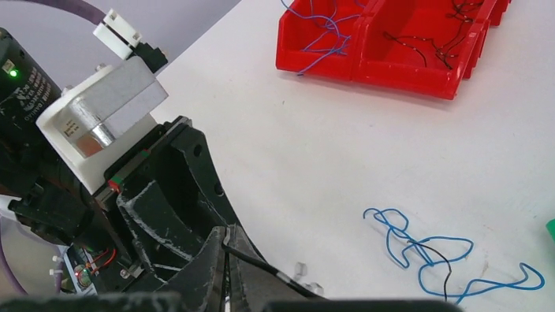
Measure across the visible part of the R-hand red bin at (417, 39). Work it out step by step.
Physical span ~ 24.5 cm
Edges: (277, 49), (482, 49)
Span in the image = 482 - 277 = 205 px
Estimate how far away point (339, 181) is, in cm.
40.2
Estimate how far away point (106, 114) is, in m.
0.15
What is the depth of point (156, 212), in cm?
19.5
